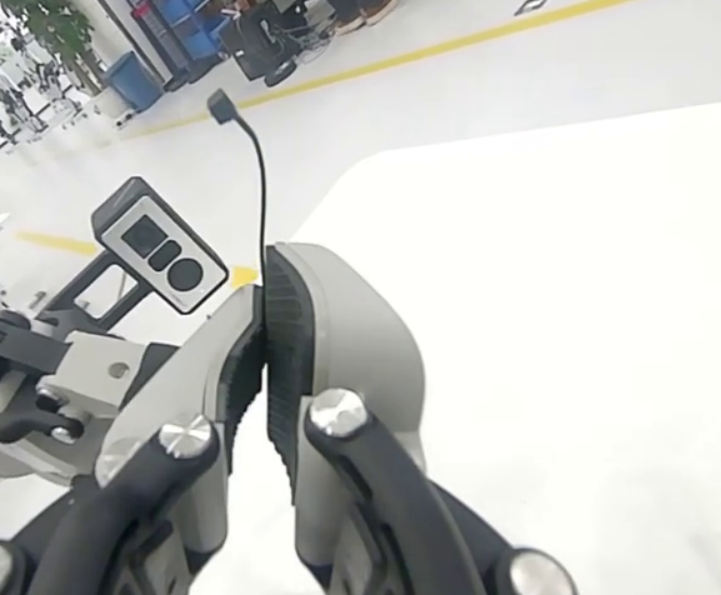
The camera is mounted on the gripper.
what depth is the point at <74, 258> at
318.2 cm
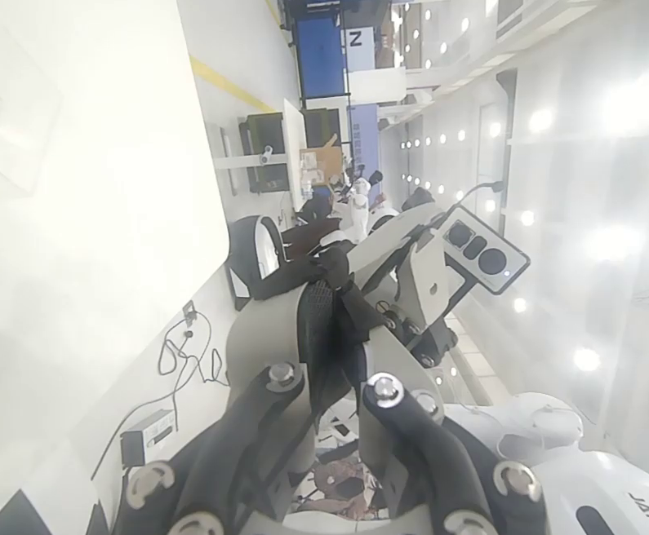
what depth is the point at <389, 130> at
711.0 cm
